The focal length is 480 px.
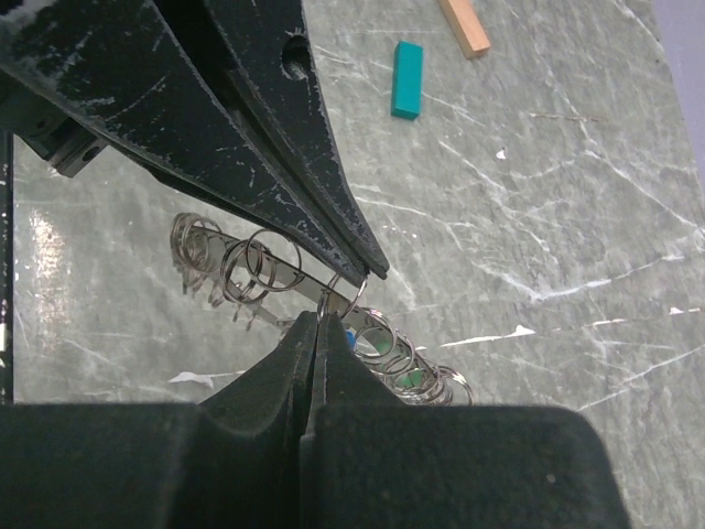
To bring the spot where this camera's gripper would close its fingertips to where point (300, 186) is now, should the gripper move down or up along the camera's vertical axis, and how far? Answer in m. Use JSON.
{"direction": "up", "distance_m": 0.037}

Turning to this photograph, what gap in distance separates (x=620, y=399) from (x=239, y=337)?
373mm

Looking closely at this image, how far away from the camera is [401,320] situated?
421 mm

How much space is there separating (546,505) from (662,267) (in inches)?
23.40

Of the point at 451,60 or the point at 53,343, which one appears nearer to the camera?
the point at 53,343

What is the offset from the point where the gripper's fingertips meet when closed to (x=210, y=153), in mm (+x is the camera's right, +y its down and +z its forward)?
(-18, -40, -53)

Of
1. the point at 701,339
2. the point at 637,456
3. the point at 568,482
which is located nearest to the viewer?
the point at 568,482

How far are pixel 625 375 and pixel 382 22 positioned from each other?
42.8cm

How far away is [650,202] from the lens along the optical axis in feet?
1.778

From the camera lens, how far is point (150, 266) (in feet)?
1.198

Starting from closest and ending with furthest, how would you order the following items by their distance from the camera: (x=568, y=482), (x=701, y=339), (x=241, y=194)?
(x=568, y=482), (x=241, y=194), (x=701, y=339)

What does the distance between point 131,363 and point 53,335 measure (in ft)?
0.189

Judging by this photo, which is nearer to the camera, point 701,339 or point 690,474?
point 690,474

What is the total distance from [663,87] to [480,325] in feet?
1.323

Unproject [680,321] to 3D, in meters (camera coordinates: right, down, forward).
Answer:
(0.350, 0.061, 0.519)

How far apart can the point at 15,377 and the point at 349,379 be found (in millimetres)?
335

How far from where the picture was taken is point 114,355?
345 millimetres

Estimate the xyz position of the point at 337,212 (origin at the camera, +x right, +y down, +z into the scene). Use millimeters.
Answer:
(-4, -14, 128)

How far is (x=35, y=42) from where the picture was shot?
0.194ft

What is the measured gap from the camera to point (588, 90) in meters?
0.549

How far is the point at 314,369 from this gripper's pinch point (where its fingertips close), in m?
0.053

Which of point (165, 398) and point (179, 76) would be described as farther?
point (165, 398)

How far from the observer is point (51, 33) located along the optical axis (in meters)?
0.060

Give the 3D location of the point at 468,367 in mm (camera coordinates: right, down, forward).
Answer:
(103, 92, 431)

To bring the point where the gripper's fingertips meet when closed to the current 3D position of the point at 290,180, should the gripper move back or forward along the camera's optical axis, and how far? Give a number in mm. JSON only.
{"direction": "back", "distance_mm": 33}

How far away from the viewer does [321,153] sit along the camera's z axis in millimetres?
115

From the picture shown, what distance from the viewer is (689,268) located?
0.539 metres
